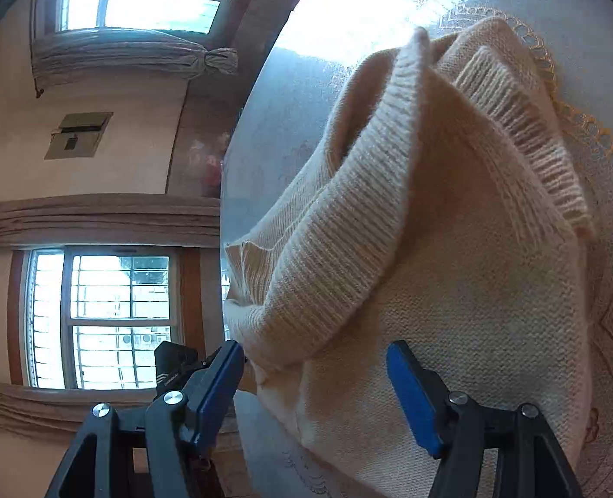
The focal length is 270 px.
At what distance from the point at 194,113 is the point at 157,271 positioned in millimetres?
1534

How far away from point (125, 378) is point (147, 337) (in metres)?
0.35

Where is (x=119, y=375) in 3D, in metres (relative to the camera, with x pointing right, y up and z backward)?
(-1.295, -0.828, -1.335)

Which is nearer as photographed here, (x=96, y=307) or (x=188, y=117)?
(x=96, y=307)

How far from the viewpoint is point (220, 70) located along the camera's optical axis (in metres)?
1.81

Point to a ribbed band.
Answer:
(363, 212)

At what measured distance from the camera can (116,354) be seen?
1.38m

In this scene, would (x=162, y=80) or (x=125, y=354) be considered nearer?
(x=125, y=354)

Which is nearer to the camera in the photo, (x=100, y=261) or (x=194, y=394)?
(x=194, y=394)

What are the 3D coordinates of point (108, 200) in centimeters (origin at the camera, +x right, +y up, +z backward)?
(-129.7, 35.0, -136.8)

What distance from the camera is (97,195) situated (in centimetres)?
133.1

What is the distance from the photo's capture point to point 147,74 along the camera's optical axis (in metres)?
1.82

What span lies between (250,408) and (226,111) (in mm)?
2614

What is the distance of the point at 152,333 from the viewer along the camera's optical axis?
1556mm

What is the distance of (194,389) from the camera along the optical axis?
75mm

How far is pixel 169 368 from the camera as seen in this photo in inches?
14.47

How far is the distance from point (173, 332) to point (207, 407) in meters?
1.86

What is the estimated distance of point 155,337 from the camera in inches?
61.17
